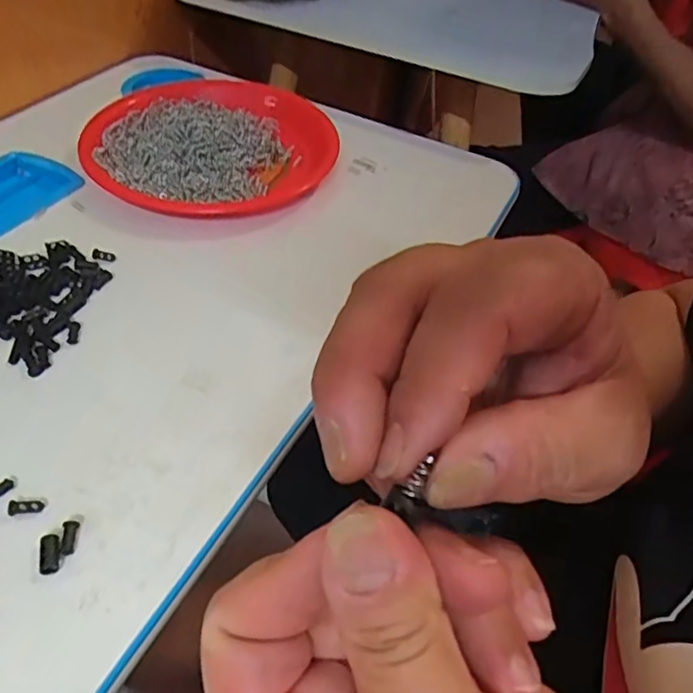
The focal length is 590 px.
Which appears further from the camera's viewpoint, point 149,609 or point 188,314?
point 188,314

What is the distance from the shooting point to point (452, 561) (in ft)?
0.400

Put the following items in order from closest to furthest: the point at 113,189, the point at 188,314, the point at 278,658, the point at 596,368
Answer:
the point at 278,658 < the point at 596,368 < the point at 188,314 < the point at 113,189

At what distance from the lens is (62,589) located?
0.287 metres

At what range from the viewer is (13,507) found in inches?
12.23

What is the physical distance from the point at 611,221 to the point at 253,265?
0.621 metres

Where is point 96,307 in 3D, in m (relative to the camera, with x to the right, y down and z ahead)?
(-0.179, -0.028, 0.420)

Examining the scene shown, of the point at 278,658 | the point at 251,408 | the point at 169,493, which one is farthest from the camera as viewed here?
the point at 251,408

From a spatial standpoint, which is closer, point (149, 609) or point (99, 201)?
point (149, 609)

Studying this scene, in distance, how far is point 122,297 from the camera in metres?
0.427

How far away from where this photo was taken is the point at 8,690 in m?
0.257

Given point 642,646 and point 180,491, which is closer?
point 642,646

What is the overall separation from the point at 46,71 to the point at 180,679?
0.653 meters

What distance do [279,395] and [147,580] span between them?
127mm

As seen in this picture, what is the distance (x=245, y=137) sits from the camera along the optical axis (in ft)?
1.879

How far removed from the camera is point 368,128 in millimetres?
628

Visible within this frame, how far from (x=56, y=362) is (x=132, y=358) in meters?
0.049

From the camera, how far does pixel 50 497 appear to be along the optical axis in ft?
1.047

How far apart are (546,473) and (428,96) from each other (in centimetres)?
61.4

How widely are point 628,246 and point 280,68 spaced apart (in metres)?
0.575

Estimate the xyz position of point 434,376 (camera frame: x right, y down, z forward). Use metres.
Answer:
(0.019, 0.006, 0.125)

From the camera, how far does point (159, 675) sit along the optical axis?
0.599 metres

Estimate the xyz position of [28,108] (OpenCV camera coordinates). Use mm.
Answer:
(-334, -250, 617)
